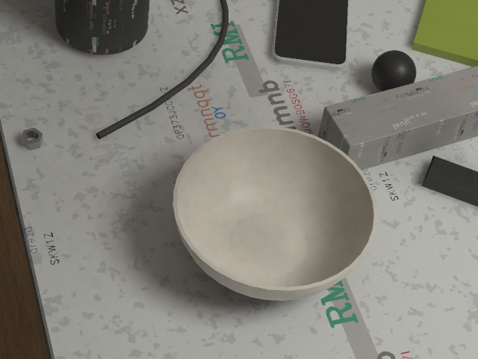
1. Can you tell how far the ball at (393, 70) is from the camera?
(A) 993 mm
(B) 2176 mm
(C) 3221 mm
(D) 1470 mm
A
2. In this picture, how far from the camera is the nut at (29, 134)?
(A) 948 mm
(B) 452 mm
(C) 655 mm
A
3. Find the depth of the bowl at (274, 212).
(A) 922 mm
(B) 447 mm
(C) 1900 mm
A
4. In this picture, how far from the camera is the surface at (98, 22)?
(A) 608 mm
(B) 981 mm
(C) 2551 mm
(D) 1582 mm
B
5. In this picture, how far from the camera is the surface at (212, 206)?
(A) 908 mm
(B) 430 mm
A
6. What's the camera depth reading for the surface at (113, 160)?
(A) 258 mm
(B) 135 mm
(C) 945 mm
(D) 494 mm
C
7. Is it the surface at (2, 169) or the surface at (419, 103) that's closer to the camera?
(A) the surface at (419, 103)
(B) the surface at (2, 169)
A
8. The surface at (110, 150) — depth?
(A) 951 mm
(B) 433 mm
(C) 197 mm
A
